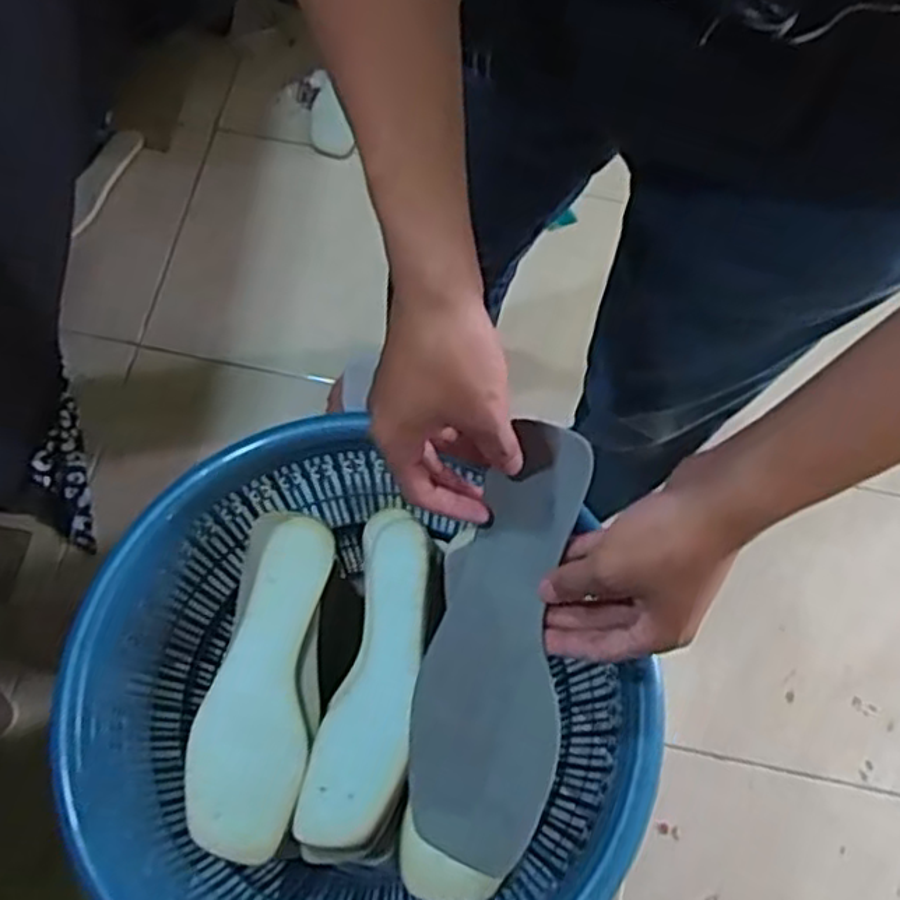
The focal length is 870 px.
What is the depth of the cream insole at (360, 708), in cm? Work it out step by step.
Endpoints: (411, 514), (325, 862)
Real size ≈ 26.0 cm
Apparent size = sqrt((411 - 325)^2 + (862 - 514)^2) = 358 px
Depth = focal length * real size / apparent size = 870 * 26.0 / 358 = 63.2 cm
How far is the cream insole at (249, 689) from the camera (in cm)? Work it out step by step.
Endpoints: (312, 518), (218, 857)
Real size ≈ 25.6 cm
Apparent size = sqrt((312 - 218)^2 + (857 - 518)^2) = 352 px
Depth = focal length * real size / apparent size = 870 * 25.6 / 352 = 63.3 cm
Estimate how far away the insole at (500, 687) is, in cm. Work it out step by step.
Endpoints: (523, 420), (465, 899)
Real size ≈ 27.9 cm
Apparent size = sqrt((523 - 465)^2 + (899 - 420)^2) = 482 px
Depth = focal length * real size / apparent size = 870 * 27.9 / 482 = 50.4 cm
